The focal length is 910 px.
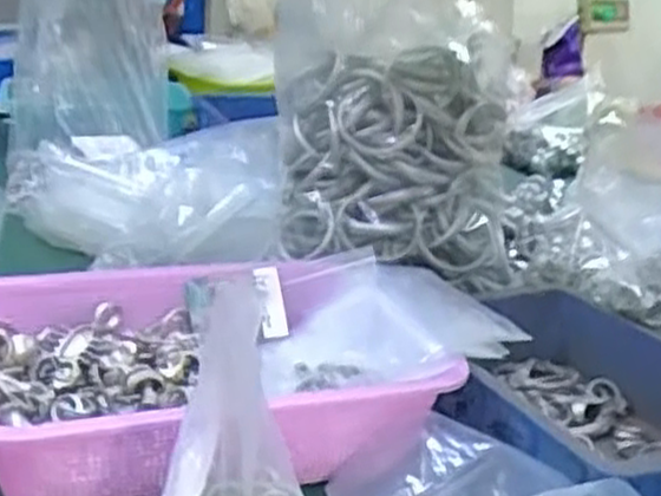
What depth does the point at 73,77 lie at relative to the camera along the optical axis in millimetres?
1228

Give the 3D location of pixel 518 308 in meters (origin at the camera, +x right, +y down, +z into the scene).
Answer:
(0.149, 0.048, 0.715)

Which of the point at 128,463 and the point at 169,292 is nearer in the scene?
the point at 128,463

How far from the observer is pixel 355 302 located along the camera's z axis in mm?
674

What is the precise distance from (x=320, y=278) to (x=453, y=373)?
181mm

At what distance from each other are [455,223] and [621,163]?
0.158 m

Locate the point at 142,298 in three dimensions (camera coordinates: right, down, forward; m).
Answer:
(-0.136, 0.036, 0.658)

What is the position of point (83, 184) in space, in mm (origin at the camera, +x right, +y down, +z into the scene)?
(-243, -62, 907)

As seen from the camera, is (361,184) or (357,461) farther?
(361,184)

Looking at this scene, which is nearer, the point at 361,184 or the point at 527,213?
the point at 361,184

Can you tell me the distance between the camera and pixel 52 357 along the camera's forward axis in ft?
1.984

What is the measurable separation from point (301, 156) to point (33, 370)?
29.8 cm

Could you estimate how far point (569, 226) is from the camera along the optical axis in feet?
2.850

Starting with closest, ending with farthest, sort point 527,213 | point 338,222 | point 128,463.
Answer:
1. point 128,463
2. point 338,222
3. point 527,213

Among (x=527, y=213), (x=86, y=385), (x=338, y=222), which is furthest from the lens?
(x=527, y=213)

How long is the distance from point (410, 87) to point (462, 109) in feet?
0.182

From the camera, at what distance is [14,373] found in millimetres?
574

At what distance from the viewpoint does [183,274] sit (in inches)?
26.70

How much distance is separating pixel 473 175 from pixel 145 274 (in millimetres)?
289

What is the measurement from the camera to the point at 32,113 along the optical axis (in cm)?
119.3

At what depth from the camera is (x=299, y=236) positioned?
779mm

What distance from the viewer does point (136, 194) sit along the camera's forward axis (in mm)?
875

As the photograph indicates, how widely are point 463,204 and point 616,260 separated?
0.440 feet
